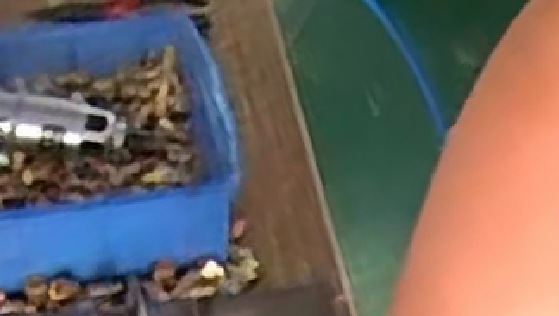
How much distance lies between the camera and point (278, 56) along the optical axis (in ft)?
3.707

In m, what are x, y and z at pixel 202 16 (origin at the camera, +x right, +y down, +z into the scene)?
(-0.066, -0.122, 1.094)

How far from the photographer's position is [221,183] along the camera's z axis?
0.833 meters

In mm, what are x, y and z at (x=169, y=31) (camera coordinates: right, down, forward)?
(-84, -96, 969)

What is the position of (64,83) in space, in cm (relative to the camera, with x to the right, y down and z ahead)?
(-16.2, -5.6, 95.2)

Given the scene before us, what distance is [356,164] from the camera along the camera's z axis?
2286 mm

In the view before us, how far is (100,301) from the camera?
0.837 metres

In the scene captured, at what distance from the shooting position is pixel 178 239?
2.751 ft

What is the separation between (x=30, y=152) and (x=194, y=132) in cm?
11.8

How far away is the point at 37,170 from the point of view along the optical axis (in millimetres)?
891

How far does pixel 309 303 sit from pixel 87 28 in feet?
0.900

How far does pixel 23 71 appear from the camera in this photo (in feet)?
3.098

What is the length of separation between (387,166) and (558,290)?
1.830 meters

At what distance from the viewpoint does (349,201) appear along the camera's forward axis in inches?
87.63

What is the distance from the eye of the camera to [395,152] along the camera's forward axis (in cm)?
226.3
